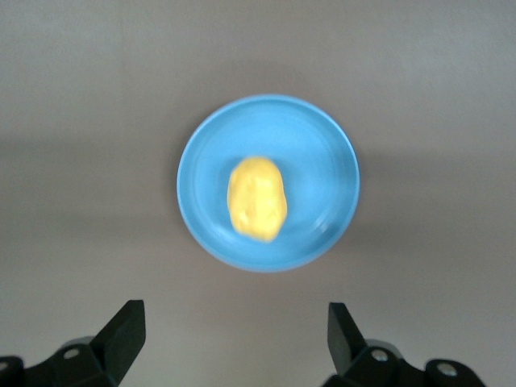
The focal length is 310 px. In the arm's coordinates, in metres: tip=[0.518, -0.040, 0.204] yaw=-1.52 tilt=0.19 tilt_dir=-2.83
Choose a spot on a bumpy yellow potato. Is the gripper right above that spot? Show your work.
Bumpy yellow potato: at (256, 201)
Spot straight below the gripper: (239, 208)
Gap right in the image ≈ 0.017 m
Gap up in the image ≈ 0.009 m
Image right, in the arm's axes = (cos(yaw), sin(yaw)) = (cos(-1.52), sin(-1.52)) = (0.051, -0.999)
Image up, in the arm's axes = (-sin(yaw), cos(yaw)) = (0.999, 0.051)
Move = gap right × image right + gap up × image up = 0.017 × (0.051, -0.999) + 0.009 × (0.999, 0.051) = (0.010, -0.017) m
Goal = tip + move = (0.518, -0.040) + (0.010, -0.017) = (0.528, -0.057) m
Length of the move = √(0.010² + (-0.017)²) = 0.01972 m
Lined up (within 0.02 m)? 0.01972 < 0.02, so yes
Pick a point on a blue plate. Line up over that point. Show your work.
Blue plate: at (282, 128)
Spot straight below the gripper: (239, 208)
Gap right in the image ≈ 0.047 m
Gap up in the image ≈ 0.075 m
Image right, in the arm's axes = (cos(yaw), sin(yaw)) = (cos(-1.52), sin(-1.52)) = (0.051, -0.999)
Image up, in the arm's axes = (-sin(yaw), cos(yaw)) = (0.999, 0.051)
Move = gap right × image right + gap up × image up = 0.047 × (0.051, -0.999) + 0.075 × (0.999, 0.051) = (0.077, -0.043) m
Goal = tip + move = (0.518, -0.040) + (0.077, -0.043) = (0.595, -0.083) m
Length of the move = √(0.077² + (-0.043)²) = 0.088 m
Already lined up (within 0.02 m)? 0.088 ≥ 0.02, so no
